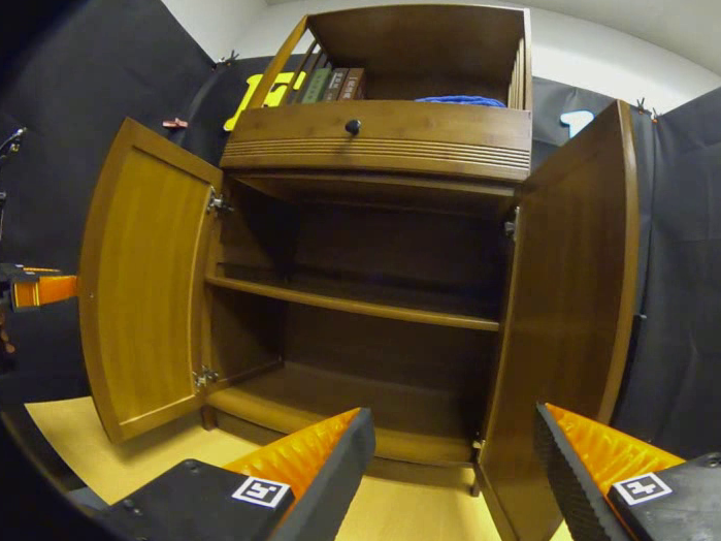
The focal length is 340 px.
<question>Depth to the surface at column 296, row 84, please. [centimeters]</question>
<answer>around 80.9 centimeters</answer>
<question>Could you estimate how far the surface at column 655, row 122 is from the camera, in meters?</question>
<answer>around 0.816 meters</answer>
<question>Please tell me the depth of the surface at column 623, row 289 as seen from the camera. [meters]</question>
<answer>around 0.155 meters</answer>
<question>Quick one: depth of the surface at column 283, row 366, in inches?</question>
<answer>around 34.3 inches</answer>
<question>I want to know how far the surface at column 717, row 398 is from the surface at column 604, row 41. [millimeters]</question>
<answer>around 2081 millimeters</answer>
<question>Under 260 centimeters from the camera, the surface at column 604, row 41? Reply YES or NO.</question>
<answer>YES</answer>
